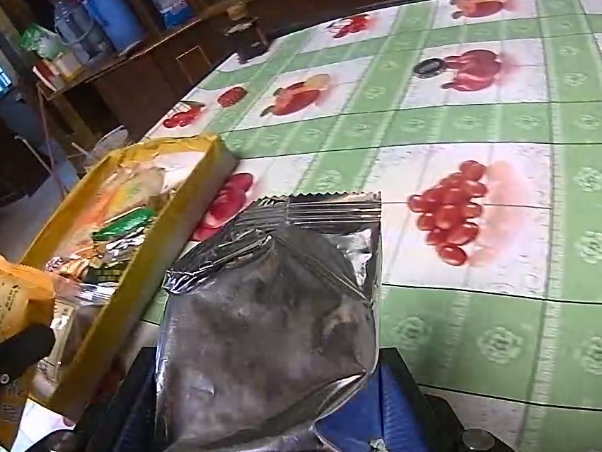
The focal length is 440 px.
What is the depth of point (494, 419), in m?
0.17
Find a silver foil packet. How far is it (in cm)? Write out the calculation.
Pixel: (268, 332)
Endpoints: (156, 366), (375, 365)
Span in the image = sqrt((375 - 156)^2 + (366 - 365)^2) = 219 px
Real span: about 5.6 cm
Distance from the camera = focal length * real span / span in the image = 440 * 5.6 / 219 = 11.3 cm
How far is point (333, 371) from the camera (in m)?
0.10
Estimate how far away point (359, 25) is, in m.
0.57
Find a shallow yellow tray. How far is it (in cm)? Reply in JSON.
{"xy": [174, 224], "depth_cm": 36.0}
